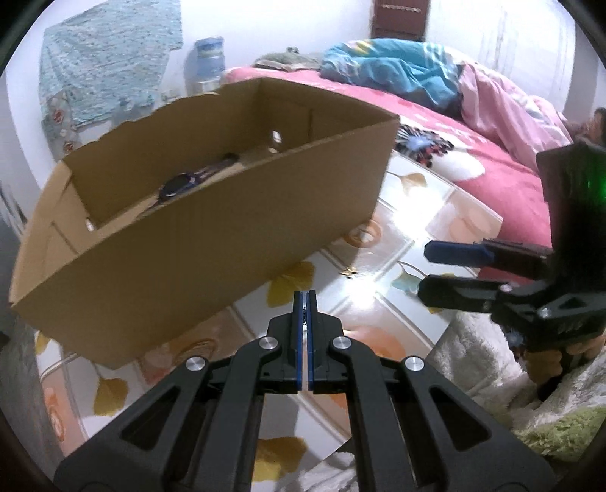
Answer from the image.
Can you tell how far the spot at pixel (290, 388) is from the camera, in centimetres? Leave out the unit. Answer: 6.6
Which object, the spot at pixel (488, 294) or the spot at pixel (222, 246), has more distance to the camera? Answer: spot at pixel (222, 246)
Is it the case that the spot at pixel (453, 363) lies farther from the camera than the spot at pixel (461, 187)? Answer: no
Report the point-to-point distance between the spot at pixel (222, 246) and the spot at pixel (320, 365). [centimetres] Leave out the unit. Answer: 8.4
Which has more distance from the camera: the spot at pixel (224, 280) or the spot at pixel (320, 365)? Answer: spot at pixel (224, 280)
